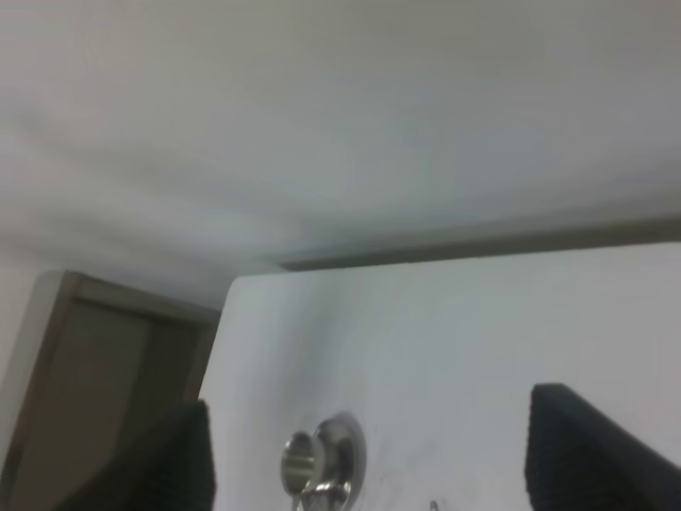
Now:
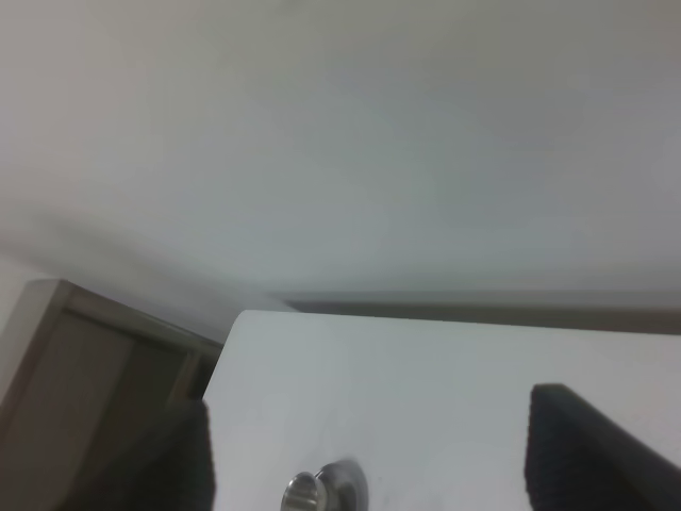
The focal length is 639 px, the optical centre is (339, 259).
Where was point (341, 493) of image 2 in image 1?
[339, 448]
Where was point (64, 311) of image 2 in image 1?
[74, 300]
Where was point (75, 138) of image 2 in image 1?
[23, 117]
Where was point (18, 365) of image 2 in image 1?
[36, 358]
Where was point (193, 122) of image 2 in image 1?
[128, 82]
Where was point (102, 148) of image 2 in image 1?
[52, 124]
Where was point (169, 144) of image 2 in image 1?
[114, 109]
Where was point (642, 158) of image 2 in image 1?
[592, 55]
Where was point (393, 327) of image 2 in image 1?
[378, 276]
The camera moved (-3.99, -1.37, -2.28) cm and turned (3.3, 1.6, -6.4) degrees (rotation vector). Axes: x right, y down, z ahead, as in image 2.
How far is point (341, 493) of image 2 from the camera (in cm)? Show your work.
Match in image 1: (339, 448)
Lens distortion: small
Without the rotation = (339, 448) rotated by (-3.3, -1.6, 6.4) degrees = (297, 487)
Disparity in x = 297 - 341 = -44 px
Pixels from centre = 297 - 339 = -42 px
Depth = (focal length * move right - pixels from centre * move ahead) / disparity = (639 * (-3.99) - (-42) * (-2.28)) / (-44) = (-2549.61 - 95.76) / (-44) = -2645.37 / (-44) = 60.1 cm
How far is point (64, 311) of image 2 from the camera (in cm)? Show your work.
Match in image 1: (74, 300)
Lens distortion: small
Without the rotation = (74, 300) rotated by (-3.3, -1.6, 6.4) degrees = (47, 306)
Disparity in x = 47 - 64 = -17 px
Pixels from centre = 47 - 339 = -292 px
Depth = (focal length * move right - pixels from centre * move ahead) / disparity = (639 * (-3.99) - (-292) * (-2.28)) / (-17) = (-2549.61 - 665.76) / (-17) = -3215.37 / (-17) = 189.1 cm
